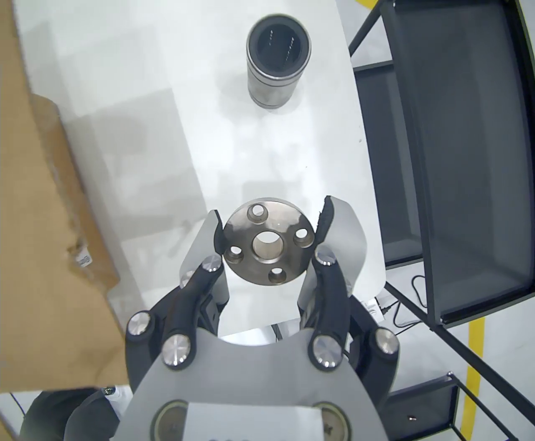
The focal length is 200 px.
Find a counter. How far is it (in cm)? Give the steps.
Position in the image: (251, 159)
Edges: (76, 162), (364, 132)
Size in pixels = √((364 - 76)² + (162 - 132)²) = 290 px
Actual size ≈ 34.6 cm
Depth = focal length · actual size / size in pixels = 200 · 34.6 / 290 = 23.9 cm
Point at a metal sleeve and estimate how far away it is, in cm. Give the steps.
Position in the image: (273, 80)
Edges: (246, 61), (308, 61)
Size in pixels = 308 - 246 = 62 px
Actual size ≈ 5.0 cm
Depth = focal length · actual size / size in pixels = 200 · 5.0 / 62 = 16.1 cm
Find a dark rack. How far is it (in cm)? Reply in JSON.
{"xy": [452, 147], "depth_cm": 41.8}
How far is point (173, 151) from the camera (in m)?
0.23
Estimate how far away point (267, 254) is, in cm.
11.7
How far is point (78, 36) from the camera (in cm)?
20.4
